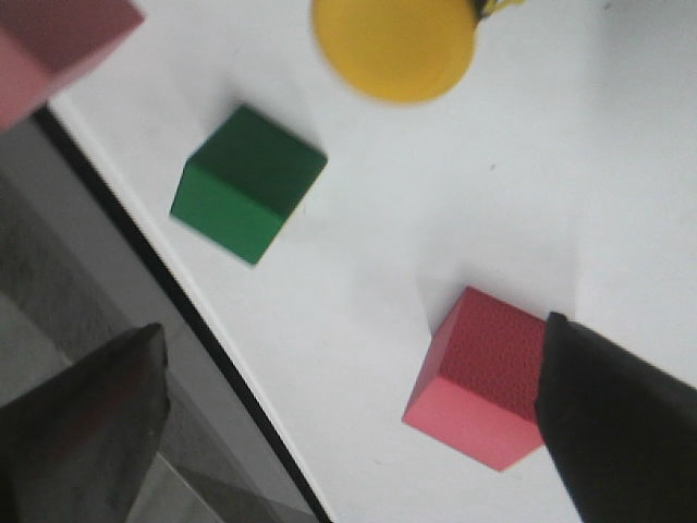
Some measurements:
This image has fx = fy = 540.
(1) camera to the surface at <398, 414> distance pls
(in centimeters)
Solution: about 40.5cm
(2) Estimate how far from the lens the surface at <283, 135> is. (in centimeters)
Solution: about 24.5cm
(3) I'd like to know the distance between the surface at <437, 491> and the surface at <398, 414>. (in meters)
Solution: about 0.126m
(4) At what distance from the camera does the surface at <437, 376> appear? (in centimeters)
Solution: about 24.3cm
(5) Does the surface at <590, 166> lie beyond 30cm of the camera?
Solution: no
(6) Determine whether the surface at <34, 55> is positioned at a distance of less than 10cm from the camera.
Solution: no
